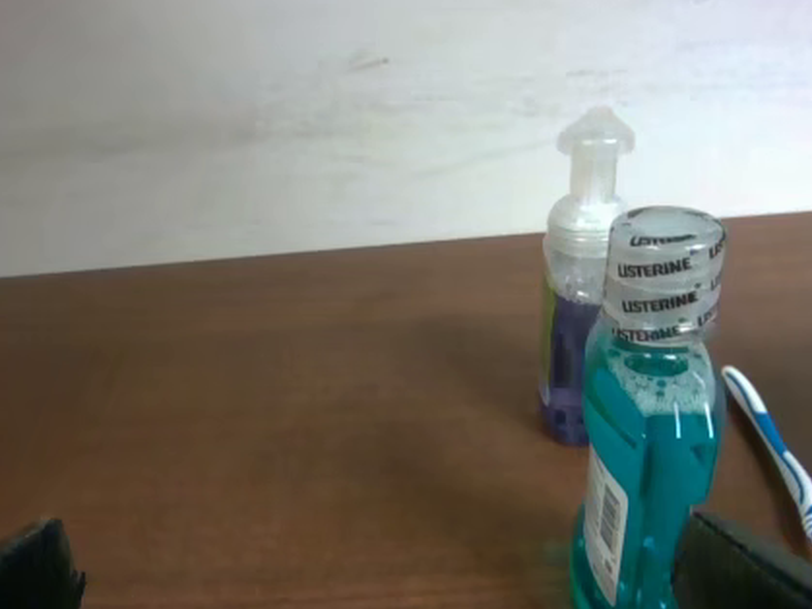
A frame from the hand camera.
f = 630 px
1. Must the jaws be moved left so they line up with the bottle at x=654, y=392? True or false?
false
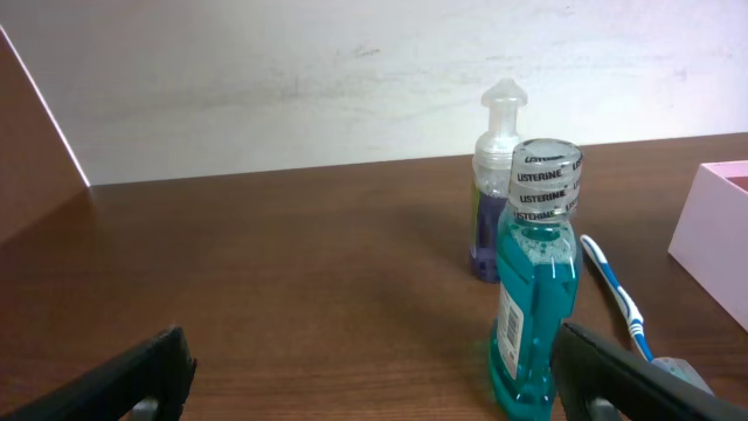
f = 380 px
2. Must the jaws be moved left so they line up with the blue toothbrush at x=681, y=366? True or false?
false
